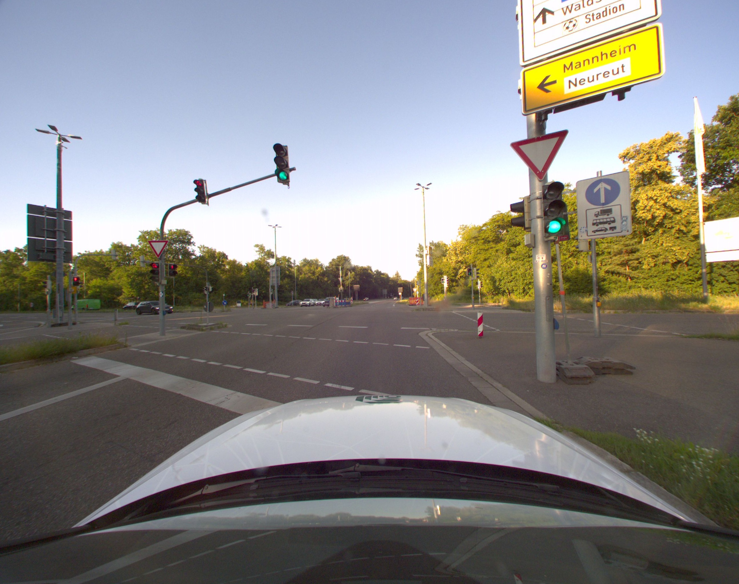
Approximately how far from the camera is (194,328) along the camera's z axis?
1349cm

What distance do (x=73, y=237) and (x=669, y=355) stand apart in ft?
114

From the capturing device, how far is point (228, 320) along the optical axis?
1873 centimetres

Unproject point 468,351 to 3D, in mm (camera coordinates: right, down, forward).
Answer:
(2377, 1521, 6991)

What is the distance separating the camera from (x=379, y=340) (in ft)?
29.4

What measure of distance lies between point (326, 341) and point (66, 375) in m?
5.75

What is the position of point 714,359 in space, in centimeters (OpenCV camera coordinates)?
(649, 130, 528)

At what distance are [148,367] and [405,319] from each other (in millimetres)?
11119

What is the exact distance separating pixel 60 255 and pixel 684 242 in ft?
193

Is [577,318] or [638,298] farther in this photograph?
[638,298]

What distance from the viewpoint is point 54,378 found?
545 cm

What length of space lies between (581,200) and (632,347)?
4690 millimetres

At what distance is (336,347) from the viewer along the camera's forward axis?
783cm

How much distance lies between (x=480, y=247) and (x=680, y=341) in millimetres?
45230

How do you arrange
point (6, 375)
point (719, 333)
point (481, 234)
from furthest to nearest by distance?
point (481, 234)
point (719, 333)
point (6, 375)

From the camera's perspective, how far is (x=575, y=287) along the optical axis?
3441cm

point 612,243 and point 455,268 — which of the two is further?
point 455,268

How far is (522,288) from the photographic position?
38.1m

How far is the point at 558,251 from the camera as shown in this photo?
469 centimetres

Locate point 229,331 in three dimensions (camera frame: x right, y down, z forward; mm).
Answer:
(-6712, 1862, 12746)

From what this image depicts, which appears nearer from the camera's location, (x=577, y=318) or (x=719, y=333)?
(x=719, y=333)

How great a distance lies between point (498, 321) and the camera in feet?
42.6

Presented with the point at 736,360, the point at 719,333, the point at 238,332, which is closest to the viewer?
the point at 736,360
